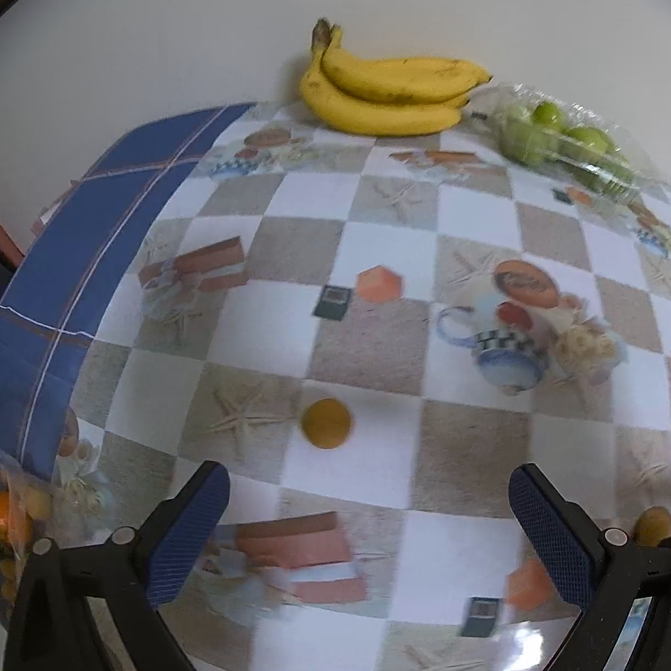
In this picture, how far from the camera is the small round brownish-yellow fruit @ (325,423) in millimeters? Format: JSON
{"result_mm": 158}
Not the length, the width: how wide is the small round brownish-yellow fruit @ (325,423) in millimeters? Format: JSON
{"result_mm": 24}
